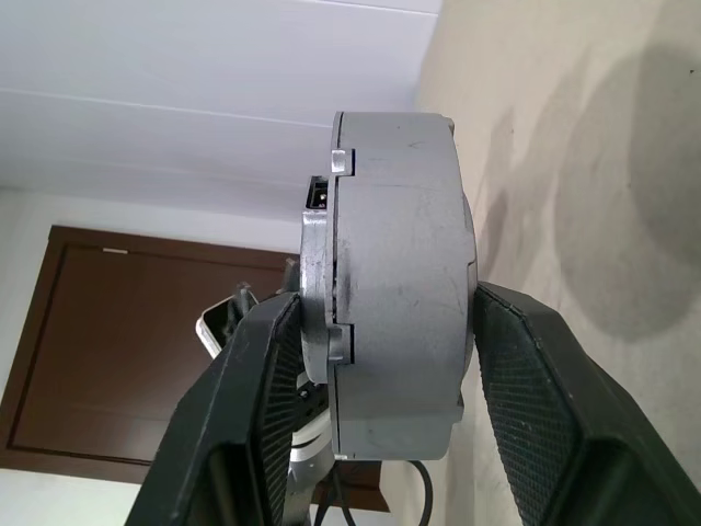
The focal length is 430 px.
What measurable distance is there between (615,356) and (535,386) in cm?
11.5

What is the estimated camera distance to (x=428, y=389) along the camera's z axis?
0.09 m

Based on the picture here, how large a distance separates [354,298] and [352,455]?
1.84 inches

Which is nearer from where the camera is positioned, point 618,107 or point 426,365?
point 426,365

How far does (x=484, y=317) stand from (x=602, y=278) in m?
0.11

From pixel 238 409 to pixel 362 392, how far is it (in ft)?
0.13

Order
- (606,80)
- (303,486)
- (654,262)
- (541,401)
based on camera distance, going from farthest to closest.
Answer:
(303,486)
(606,80)
(654,262)
(541,401)

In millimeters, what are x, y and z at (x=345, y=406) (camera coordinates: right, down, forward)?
(0, 33, 98)

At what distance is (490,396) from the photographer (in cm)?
8.9

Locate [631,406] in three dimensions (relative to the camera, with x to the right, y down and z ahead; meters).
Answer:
(0.041, 0.021, 0.062)

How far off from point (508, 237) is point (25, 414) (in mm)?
1354

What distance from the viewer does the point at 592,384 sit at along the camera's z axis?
0.06 m

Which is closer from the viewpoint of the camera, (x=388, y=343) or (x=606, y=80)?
(x=388, y=343)

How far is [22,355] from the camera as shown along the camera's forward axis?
1.16 meters

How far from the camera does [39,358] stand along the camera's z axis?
1163 millimetres

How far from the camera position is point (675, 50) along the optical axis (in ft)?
0.48

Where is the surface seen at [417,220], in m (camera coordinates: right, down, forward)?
(0.016, -0.009, 0.095)

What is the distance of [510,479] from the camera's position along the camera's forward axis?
0.08 meters

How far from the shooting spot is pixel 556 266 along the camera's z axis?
0.690 feet

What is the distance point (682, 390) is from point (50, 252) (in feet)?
4.70

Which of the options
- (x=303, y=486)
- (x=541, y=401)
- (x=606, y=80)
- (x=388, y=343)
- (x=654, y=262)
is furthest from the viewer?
(x=303, y=486)

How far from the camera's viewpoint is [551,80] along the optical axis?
0.774 feet

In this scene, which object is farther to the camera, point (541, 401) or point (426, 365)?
point (426, 365)
